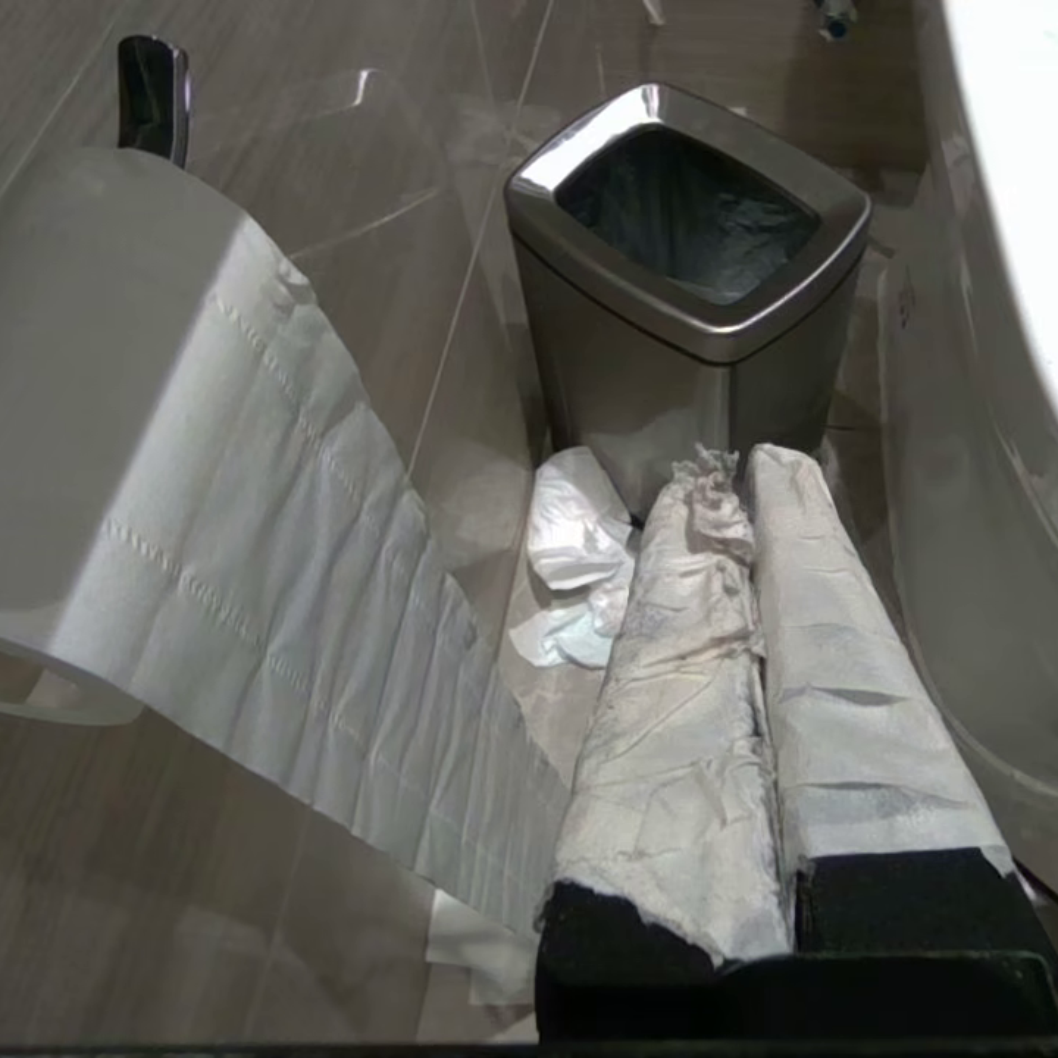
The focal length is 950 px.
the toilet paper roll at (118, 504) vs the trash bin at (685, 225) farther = trash bin
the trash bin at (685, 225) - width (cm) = 25.6
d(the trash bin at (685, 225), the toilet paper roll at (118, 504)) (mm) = 644
